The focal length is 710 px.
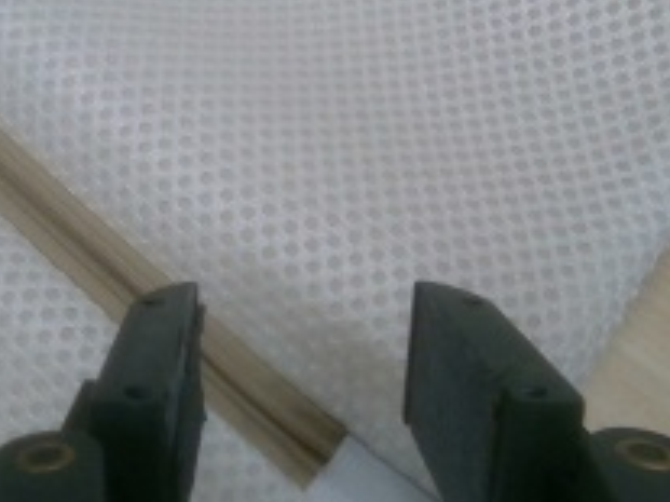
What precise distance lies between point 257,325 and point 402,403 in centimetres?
3.0

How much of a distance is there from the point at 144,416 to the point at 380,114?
112 mm

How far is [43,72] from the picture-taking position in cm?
15.2

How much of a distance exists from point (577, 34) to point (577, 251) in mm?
54

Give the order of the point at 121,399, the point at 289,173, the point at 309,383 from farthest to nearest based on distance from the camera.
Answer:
the point at 289,173 → the point at 309,383 → the point at 121,399

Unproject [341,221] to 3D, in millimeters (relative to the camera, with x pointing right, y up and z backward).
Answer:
(1, 5, -133)

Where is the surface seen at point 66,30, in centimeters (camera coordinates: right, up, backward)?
(-6.2, 5.0, -15.7)

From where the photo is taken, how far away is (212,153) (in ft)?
0.48

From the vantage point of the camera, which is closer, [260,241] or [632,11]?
[260,241]

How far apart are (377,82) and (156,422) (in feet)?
0.39

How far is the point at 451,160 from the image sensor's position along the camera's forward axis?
163 mm

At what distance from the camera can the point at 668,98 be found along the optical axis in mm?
167

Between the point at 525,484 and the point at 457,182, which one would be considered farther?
the point at 457,182

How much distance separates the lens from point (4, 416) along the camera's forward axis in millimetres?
113

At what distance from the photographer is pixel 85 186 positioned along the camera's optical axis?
0.458 feet

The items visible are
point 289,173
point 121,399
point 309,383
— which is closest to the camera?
point 121,399

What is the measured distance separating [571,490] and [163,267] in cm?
8.4

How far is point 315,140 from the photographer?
15.4 cm

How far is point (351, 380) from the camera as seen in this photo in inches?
4.67

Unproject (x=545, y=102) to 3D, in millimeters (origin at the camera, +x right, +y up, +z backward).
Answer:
(47, 33, -169)

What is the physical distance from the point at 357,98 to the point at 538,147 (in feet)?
0.14

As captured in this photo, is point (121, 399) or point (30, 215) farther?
point (30, 215)

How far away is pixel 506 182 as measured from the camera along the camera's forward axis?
16.0 centimetres
